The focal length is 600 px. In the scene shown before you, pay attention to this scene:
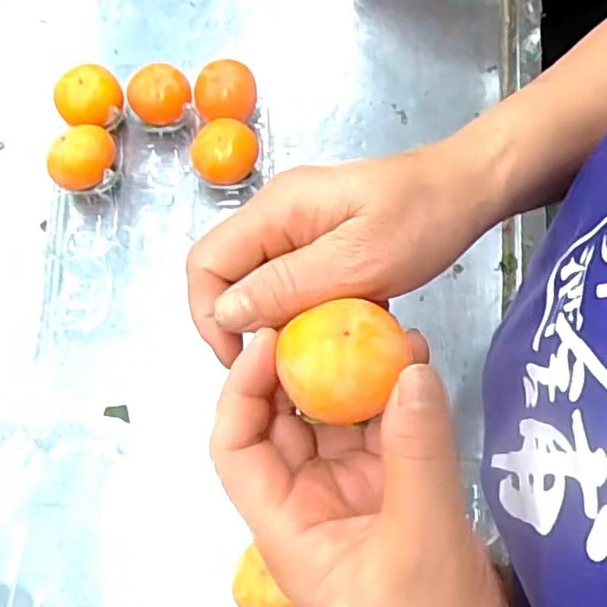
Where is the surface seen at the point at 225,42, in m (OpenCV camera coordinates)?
(-0.066, -0.219, 0.506)

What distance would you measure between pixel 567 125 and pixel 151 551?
0.333 meters

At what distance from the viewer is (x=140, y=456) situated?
15.58 inches

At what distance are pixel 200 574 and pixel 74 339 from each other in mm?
178

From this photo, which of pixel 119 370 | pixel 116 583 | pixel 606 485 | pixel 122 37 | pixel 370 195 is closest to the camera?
pixel 606 485

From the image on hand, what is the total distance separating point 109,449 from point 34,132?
10.20 inches

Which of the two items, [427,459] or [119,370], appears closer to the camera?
[427,459]

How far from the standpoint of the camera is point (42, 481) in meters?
0.390

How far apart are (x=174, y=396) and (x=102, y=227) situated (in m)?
0.136

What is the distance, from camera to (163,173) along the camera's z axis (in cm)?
46.8

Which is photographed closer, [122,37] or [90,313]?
[90,313]

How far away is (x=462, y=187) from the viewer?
22.7cm

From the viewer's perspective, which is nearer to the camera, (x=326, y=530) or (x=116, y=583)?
(x=326, y=530)

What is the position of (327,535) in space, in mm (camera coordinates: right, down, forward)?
(8, 75, 195)

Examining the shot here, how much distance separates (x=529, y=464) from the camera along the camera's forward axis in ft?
0.743

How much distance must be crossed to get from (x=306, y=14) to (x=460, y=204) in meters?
0.368

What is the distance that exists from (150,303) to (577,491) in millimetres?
316

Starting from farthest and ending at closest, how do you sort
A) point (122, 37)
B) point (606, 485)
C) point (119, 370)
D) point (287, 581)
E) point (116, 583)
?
point (122, 37) → point (119, 370) → point (116, 583) → point (287, 581) → point (606, 485)

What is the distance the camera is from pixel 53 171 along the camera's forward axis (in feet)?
1.413

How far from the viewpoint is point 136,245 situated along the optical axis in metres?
0.442

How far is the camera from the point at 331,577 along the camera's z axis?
18.8 cm

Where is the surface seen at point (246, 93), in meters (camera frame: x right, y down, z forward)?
(-0.042, -0.157, 0.450)

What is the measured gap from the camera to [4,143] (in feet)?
1.562
